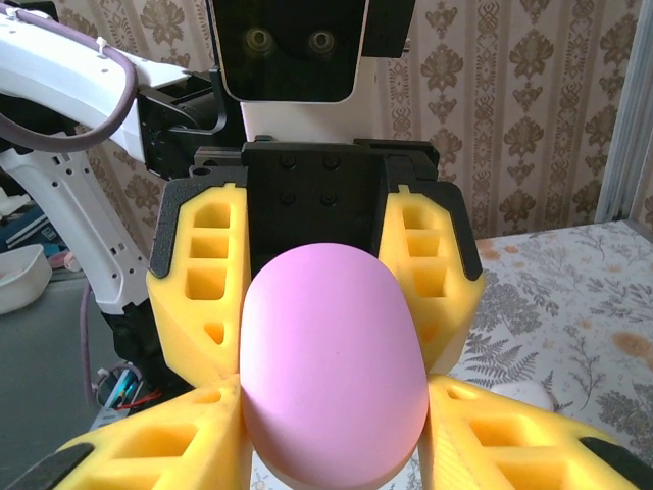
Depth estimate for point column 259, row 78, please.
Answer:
It's 12.2 cm away.
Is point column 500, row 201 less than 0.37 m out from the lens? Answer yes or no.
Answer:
No
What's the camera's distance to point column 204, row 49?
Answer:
It's roughly 63.2 cm from the lens.
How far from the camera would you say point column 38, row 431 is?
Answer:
Close to 50.5 cm.
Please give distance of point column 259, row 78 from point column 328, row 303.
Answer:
My estimate is 7.6 cm.
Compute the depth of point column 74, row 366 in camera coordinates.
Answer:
Estimated at 59.7 cm.
